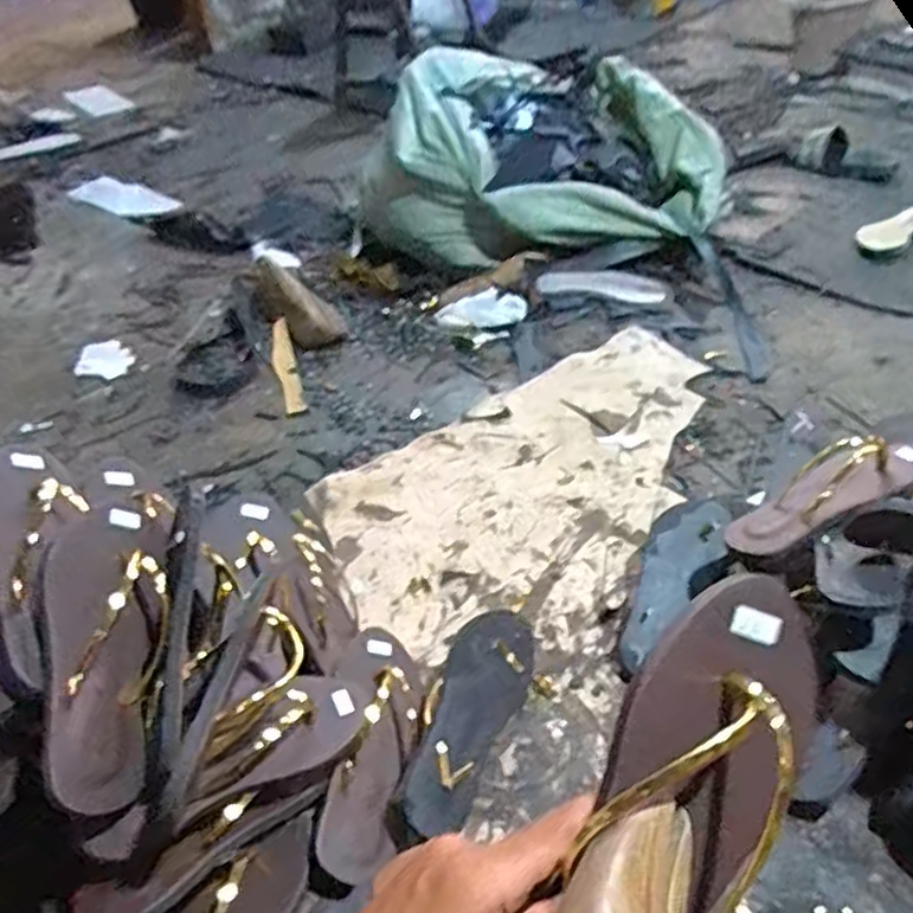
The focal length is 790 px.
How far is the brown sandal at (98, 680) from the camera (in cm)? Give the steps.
Edge pixels: (106, 506), (96, 818)
True size ≈ 23.7 cm
Apparent size = sqrt((106 - 96)^2 + (818 - 506)^2) = 312 px
Distance from the camera = focal length * true size / apparent size = 790 * 23.7 / 312 = 60.0 cm
